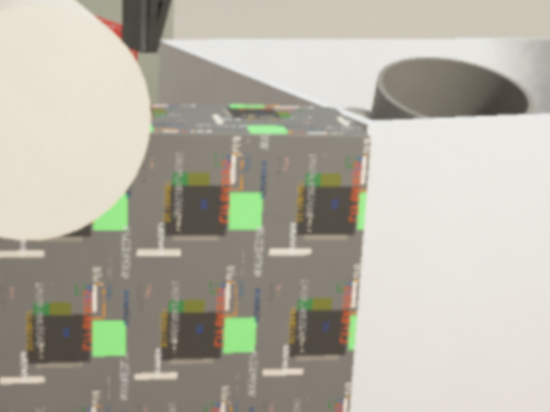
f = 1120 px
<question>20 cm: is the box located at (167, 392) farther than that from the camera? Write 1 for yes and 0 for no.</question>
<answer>1</answer>
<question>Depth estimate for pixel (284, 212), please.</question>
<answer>43.6 cm</answer>
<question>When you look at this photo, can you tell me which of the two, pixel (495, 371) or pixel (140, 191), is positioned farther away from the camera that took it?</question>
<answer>pixel (495, 371)</answer>
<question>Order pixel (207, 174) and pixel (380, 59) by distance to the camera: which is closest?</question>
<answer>pixel (207, 174)</answer>
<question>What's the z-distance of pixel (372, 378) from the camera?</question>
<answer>51.1 cm</answer>
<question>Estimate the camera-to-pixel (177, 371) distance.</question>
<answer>44.6 cm</answer>
